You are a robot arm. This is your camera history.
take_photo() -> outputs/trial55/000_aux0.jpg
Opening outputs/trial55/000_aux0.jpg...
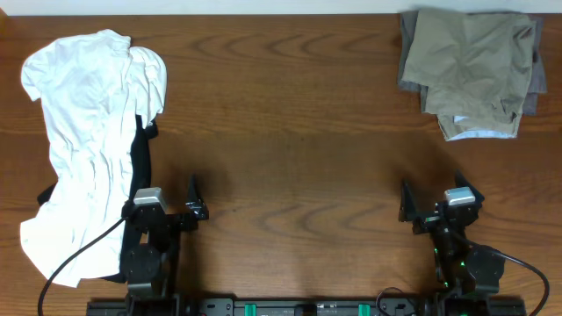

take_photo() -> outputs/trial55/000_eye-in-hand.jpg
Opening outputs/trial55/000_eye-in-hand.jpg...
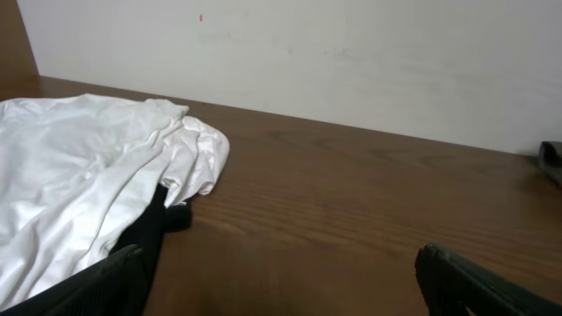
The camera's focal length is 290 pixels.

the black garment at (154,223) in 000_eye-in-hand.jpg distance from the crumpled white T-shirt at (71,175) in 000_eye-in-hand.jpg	11.2 centimeters
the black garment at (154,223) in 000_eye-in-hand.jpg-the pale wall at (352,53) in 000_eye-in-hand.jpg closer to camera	The black garment
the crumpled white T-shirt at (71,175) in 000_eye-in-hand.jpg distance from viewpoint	30.8 centimeters
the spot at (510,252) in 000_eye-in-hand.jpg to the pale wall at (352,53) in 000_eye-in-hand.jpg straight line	40.5 centimeters
